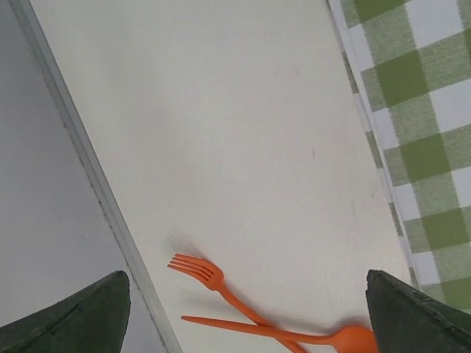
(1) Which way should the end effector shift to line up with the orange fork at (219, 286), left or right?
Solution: left
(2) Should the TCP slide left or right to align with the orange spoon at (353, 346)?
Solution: right
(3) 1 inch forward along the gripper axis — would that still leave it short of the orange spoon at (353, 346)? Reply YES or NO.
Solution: YES.
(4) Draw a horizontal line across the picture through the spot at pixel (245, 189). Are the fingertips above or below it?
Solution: Below.
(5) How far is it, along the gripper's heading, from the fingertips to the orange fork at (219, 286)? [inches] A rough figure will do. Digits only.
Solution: 4
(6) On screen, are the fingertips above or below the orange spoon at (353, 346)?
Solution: Above.
